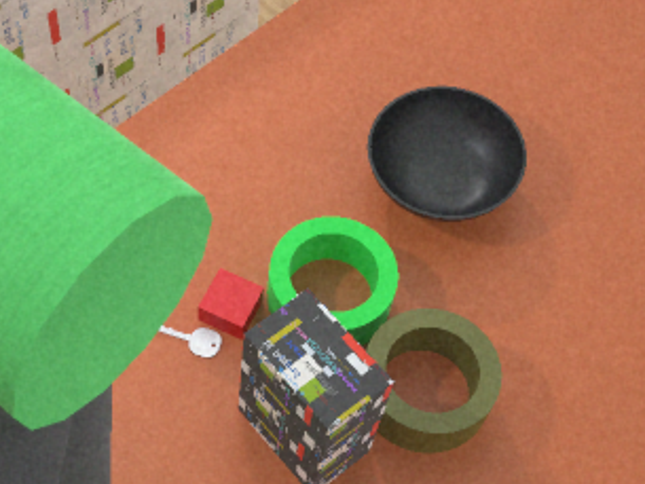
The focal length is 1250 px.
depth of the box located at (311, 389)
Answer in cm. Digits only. 90.8
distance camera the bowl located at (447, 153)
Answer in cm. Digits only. 119.8
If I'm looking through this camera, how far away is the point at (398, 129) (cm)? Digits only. 118.9
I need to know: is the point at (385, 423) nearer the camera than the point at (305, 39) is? yes
